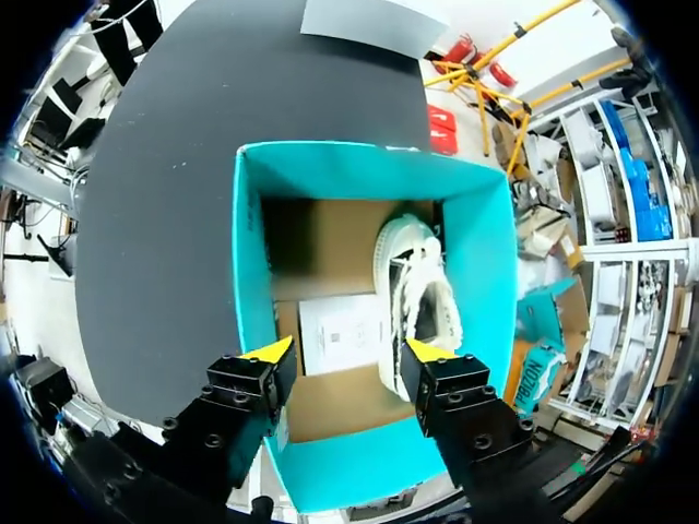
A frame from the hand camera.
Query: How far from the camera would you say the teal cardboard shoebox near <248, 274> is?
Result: Approx. 17.5 cm.
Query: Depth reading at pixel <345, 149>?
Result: Approx. 17.4 cm.
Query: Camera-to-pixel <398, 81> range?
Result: Approx. 36.5 cm.
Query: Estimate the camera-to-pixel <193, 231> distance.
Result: Approx. 26.9 cm.
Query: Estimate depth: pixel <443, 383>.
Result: Approx. 6.9 cm.
